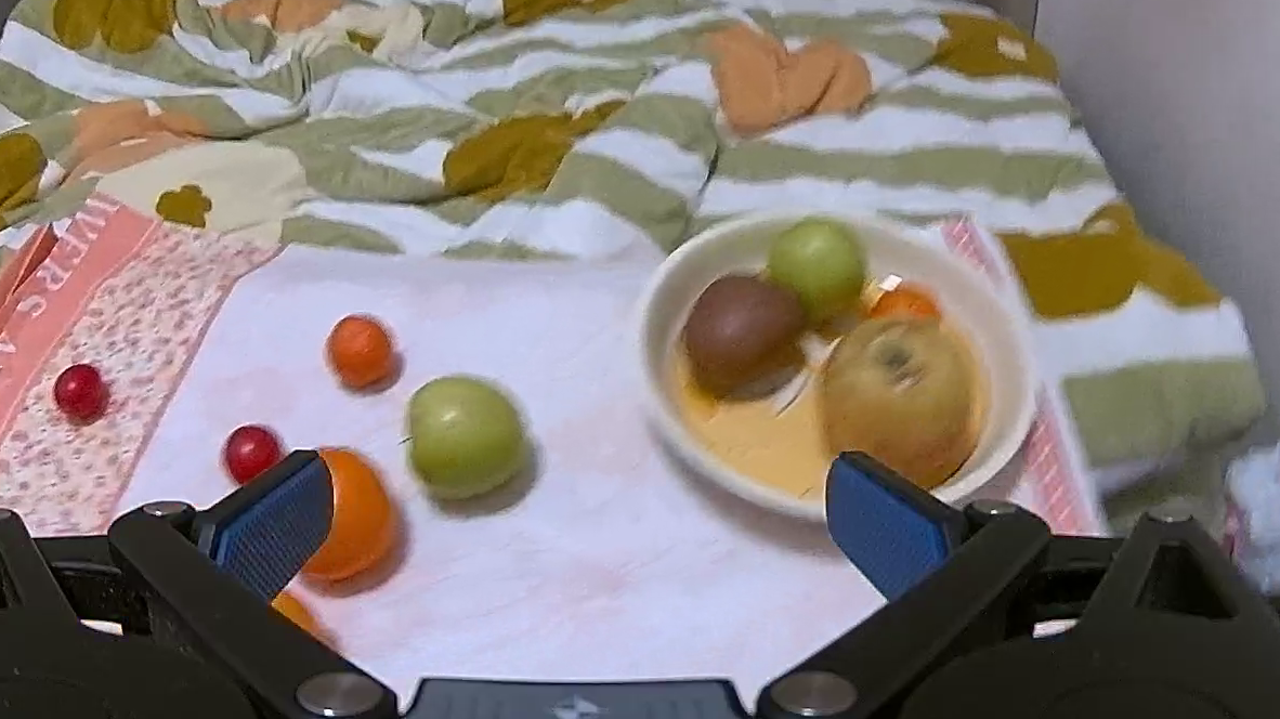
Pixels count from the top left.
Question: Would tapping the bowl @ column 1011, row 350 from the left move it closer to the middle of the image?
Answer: no

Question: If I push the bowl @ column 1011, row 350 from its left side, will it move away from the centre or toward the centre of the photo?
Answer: away from the centre

